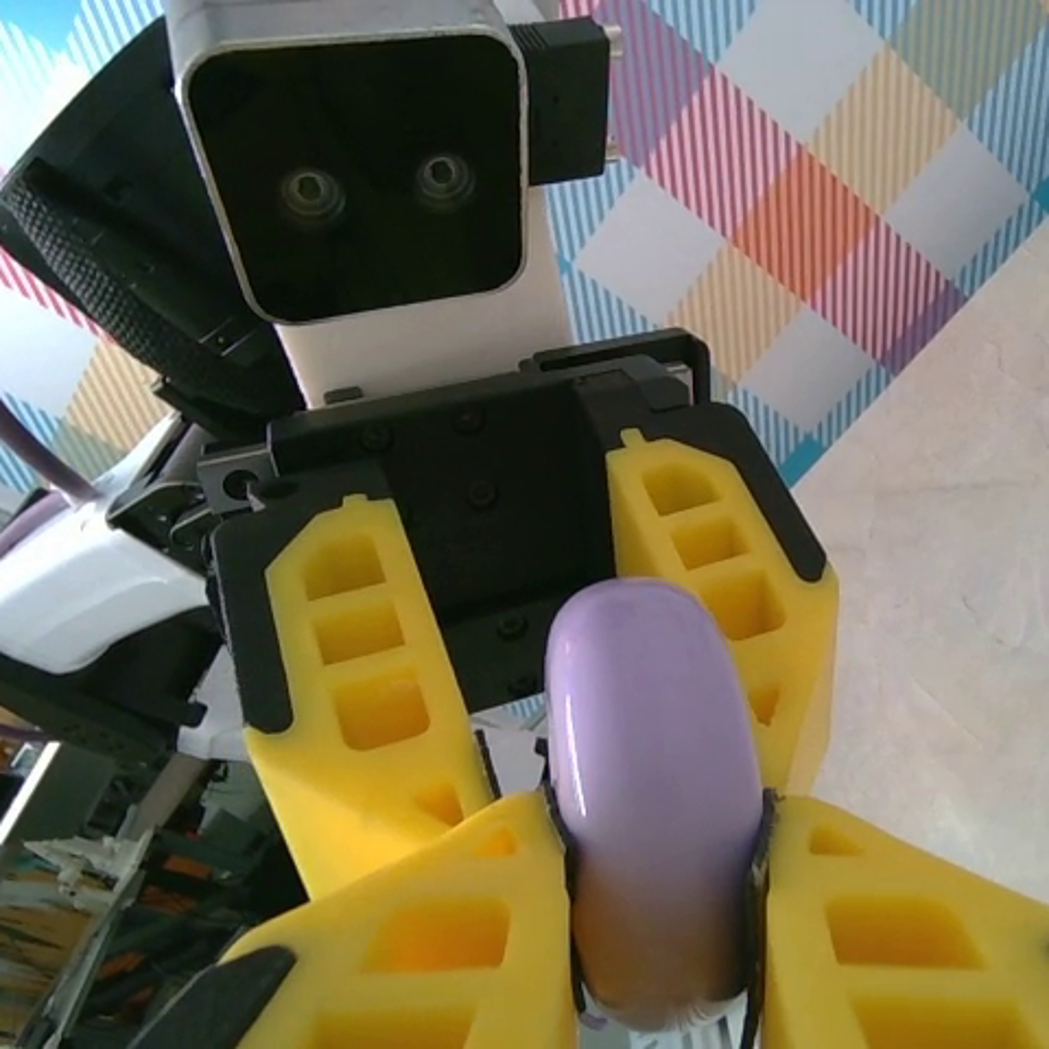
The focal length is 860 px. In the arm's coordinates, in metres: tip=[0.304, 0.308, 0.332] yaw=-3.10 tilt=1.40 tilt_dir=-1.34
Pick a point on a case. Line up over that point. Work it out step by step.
Case: pixel (647, 744)
Going straight down, the gripper lands at: (667, 851)
Error right in the image ≈ 0.014 m, ignoring height (the point only appears left of the landing spot because of the viewpoint)
Error up in the image ≈ -0.001 m
Image right, in the arm's axes = (cos(yaw), sin(yaw)) = (cos(-3.10), sin(-3.10)) = (-0.999, -0.042)
Image up, in the arm's axes = (-sin(yaw), cos(yaw)) = (0.042, -0.999)
Move = error right · image right + error up · image up = 0.014 · (-0.999, -0.042) + (-0.001) · (0.042, -0.999) = (-0.014, 0.000) m
Target = tip + move = (0.304, 0.308) + (-0.014, 0.000) = (0.290, 0.308) m
Distance to move = √((-0.014)² + 0.000²) = 0.014 m
Lined up already (within 0.02 m)? 0.014 < 0.02, so yes
